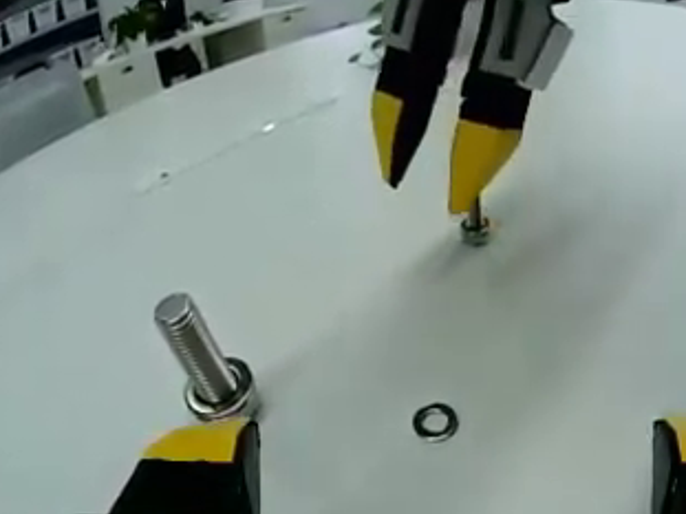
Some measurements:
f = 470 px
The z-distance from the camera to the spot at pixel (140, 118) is 0.82m.
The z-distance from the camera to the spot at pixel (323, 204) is 0.37m.
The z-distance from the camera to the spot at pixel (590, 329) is 0.20m.
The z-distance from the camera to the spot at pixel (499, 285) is 0.25m.
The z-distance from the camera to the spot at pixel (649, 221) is 0.26m.
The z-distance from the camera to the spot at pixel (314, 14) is 3.34m.
